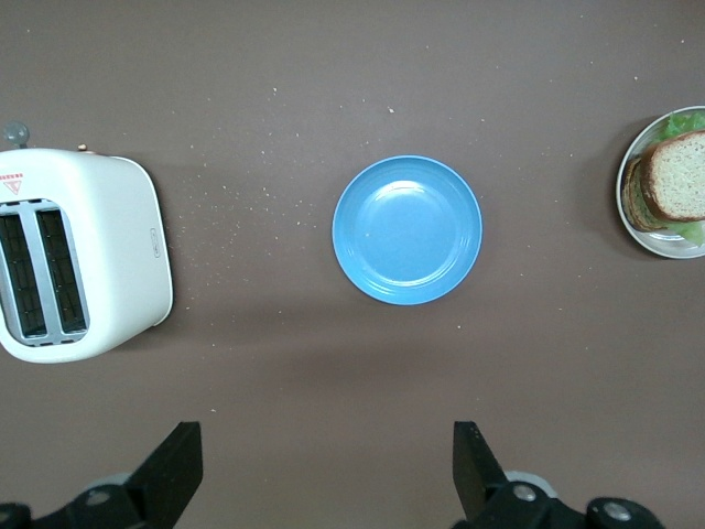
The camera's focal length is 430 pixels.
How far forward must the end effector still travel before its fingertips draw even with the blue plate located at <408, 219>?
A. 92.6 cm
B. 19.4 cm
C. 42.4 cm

C

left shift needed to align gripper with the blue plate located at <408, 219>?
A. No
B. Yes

A

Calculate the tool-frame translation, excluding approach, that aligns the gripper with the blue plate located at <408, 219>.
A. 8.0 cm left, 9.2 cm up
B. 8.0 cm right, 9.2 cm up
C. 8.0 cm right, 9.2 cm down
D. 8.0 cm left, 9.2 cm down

B

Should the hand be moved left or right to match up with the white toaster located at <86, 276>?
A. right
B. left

B

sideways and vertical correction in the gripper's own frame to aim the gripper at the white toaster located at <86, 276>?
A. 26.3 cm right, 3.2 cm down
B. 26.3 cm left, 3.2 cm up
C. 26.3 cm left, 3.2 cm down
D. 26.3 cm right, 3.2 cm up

B

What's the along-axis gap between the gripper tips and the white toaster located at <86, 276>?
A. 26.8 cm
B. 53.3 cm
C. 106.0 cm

A

